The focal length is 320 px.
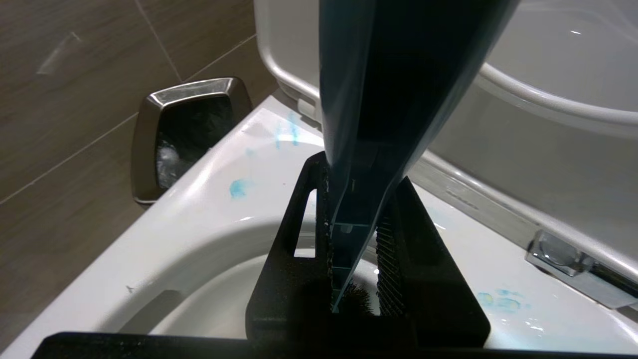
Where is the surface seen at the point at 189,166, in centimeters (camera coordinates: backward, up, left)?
(-50.9, 2.0, 21.0)

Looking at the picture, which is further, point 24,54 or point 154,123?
point 154,123

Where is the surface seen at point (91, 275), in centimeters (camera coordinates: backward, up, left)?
(-24.0, -7.3, 17.4)

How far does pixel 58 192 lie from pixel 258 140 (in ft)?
1.443

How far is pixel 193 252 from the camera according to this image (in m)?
0.250

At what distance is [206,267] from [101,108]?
38.5 cm

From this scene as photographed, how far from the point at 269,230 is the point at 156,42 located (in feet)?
1.371

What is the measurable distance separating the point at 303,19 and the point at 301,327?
213 mm

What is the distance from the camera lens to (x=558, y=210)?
18.8 centimetres

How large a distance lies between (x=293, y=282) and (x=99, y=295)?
227 mm

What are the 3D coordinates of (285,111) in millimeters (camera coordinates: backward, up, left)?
(-312, 65, 35)

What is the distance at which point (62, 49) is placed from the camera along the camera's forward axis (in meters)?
0.421

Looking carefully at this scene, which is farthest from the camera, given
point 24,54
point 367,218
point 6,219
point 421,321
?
point 6,219

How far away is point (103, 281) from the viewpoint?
0.237 m

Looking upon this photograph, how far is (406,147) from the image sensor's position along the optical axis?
0.064 metres

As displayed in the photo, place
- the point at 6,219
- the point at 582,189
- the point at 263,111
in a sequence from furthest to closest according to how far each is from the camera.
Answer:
the point at 6,219
the point at 263,111
the point at 582,189

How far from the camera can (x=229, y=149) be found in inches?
11.58

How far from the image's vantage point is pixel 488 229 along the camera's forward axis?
0.238m

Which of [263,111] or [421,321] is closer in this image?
[421,321]

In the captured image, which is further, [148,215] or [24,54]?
[24,54]

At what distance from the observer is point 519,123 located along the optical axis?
16.8 cm

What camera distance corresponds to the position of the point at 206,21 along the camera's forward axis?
55.1cm

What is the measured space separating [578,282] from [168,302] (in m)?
0.309
